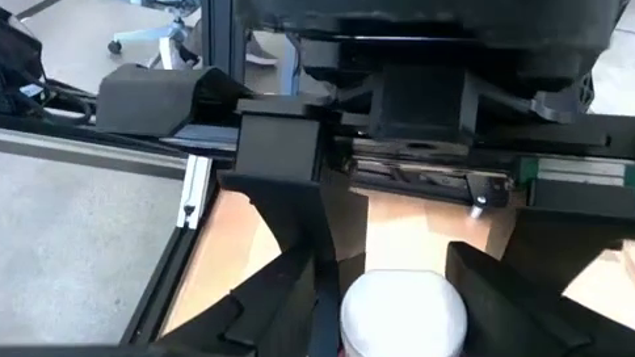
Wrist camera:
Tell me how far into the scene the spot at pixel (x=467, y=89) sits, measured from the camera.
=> ~8.3 centimetres
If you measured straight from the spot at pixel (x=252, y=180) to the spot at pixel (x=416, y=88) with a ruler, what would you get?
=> ~4.0 centimetres
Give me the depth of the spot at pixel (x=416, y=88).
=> ~8.5 centimetres
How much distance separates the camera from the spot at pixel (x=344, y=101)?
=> ~10.2 centimetres
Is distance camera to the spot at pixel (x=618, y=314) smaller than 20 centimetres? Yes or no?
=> No
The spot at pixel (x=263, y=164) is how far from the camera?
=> ~9.4 centimetres
